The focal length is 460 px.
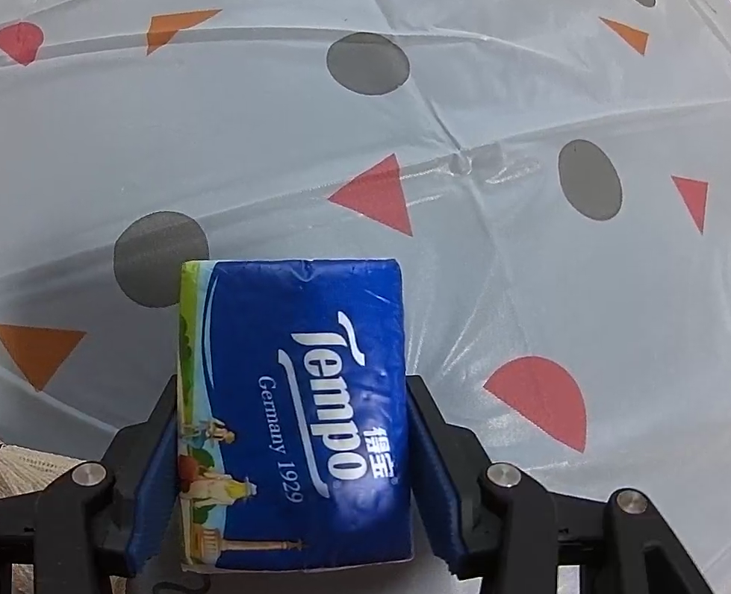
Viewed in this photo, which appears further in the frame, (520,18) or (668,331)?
(520,18)

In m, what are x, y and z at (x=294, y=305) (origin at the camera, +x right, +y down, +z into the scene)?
(-0.016, 0.002, 0.104)

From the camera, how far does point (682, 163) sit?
0.17 metres

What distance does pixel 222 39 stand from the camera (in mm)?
151

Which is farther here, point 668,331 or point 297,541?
point 668,331

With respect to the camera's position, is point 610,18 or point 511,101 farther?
point 610,18

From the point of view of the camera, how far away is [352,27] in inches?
6.23

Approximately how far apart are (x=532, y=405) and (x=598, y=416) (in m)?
0.03

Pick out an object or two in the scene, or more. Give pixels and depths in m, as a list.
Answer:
- blue Tempo tissue pack (296,413): 0.097 m

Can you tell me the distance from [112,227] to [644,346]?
186mm

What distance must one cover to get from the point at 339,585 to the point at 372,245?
10.1cm

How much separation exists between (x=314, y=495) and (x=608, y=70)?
8.16 inches

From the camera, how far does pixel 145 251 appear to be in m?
0.13

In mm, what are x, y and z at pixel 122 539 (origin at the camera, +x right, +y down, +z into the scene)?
(-39, 43, 62)

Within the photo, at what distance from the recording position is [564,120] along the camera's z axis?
16.0cm

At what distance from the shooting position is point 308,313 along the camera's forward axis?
10.4cm

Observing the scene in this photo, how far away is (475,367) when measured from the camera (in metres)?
0.13

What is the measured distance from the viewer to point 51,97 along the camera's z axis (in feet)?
0.45
